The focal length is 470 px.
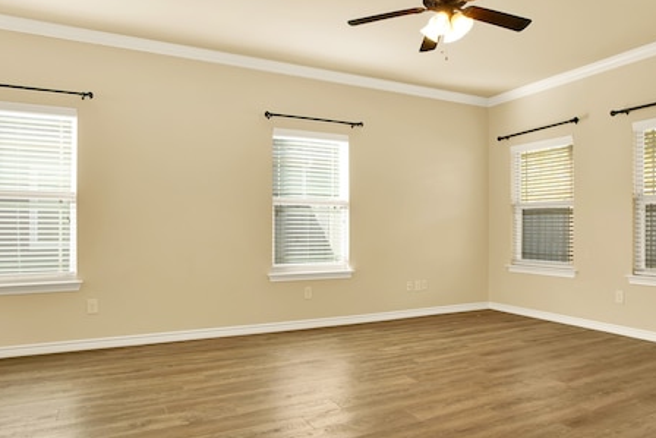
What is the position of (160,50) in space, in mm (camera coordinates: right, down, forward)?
(-1583, -1582, 4556)

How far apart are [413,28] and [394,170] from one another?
1.86 meters

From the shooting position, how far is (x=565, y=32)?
423 centimetres

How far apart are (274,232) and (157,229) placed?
3.92ft

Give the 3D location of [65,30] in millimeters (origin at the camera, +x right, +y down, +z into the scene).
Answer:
(-2286, -1634, 4221)

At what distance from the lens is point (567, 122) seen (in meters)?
5.25

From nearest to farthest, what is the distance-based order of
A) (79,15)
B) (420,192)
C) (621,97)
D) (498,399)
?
(498,399) → (79,15) → (621,97) → (420,192)

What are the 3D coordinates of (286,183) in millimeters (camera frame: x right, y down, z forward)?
(-451, -373, 5129)

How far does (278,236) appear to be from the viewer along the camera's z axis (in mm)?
5080

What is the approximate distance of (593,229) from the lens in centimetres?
498

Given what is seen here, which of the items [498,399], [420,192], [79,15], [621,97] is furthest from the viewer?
[420,192]

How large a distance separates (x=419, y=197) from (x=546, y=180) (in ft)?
5.00

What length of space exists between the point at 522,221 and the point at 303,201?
9.50ft

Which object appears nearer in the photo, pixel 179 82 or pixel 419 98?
pixel 179 82

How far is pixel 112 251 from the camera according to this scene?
14.1 ft

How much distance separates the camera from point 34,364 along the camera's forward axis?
12.2 feet

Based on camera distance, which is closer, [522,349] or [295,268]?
[522,349]

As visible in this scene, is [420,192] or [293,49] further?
[420,192]

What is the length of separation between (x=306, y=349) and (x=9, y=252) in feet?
8.78

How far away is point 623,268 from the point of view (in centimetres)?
467

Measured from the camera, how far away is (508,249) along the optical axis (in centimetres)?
604

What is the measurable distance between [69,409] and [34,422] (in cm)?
21

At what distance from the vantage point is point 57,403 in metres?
2.86
